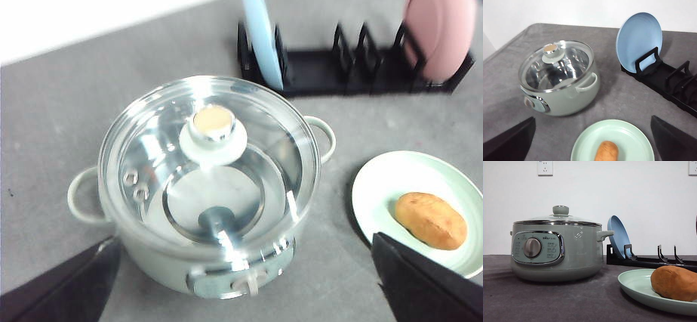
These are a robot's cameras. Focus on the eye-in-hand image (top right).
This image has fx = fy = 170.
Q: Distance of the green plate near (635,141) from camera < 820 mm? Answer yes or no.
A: Yes.
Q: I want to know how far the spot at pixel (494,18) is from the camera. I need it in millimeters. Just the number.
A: 1318
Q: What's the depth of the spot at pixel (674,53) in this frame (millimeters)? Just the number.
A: 660
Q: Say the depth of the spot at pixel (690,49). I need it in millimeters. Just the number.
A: 655
